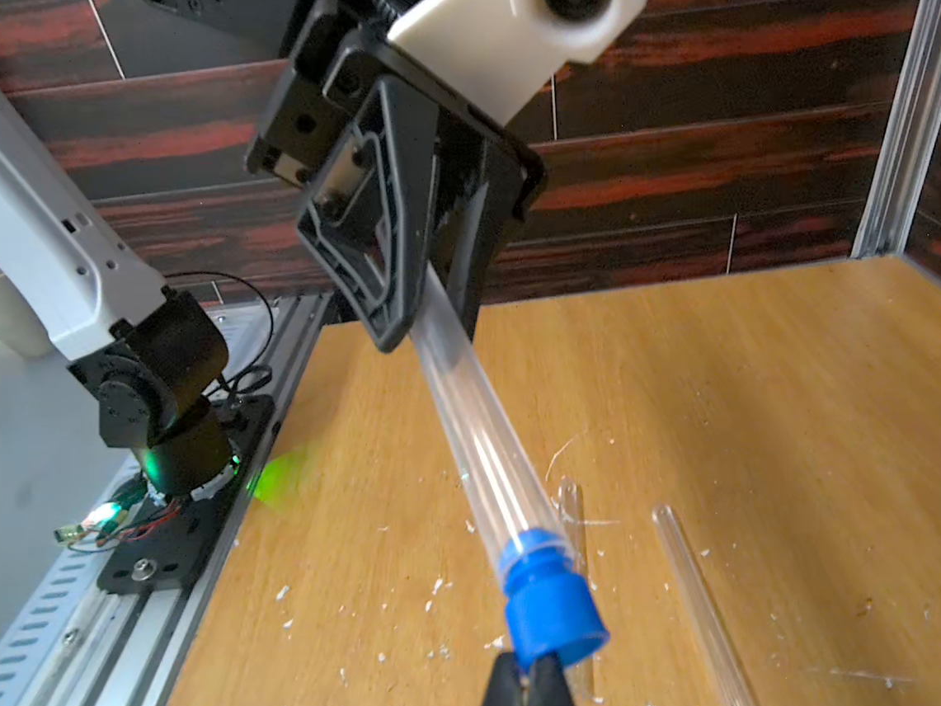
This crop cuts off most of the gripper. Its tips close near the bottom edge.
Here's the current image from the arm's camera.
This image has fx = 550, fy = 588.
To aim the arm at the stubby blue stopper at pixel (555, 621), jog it 7 mm to the right and 9 mm up.
